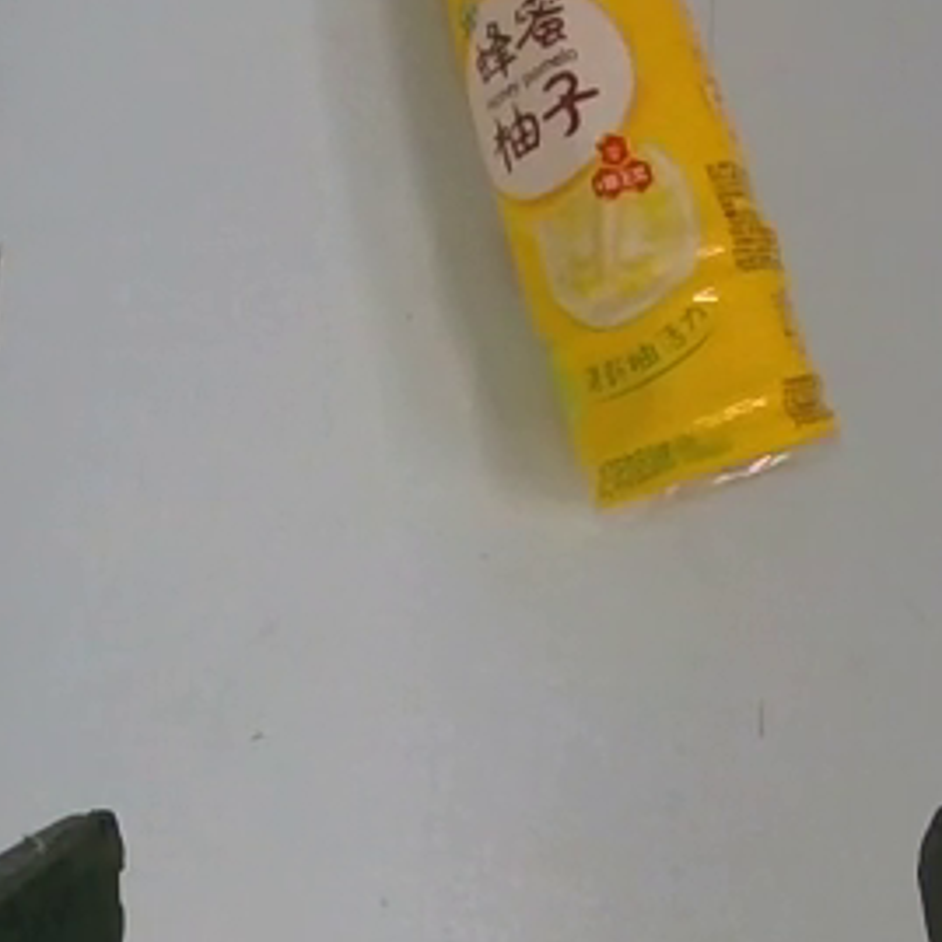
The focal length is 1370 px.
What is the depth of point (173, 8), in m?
0.34
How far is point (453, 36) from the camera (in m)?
0.37
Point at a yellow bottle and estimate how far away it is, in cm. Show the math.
Location: (646, 246)
Edge pixels: (496, 189), (723, 116)
Size in the image = √((723 − 496)² + (189 − 116)²) = 238 px
Real size ≈ 5.9 cm
Depth = focal length × real size / size in the image = 1370 × 5.9 / 238 = 34.0 cm
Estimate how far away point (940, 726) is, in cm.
44.1
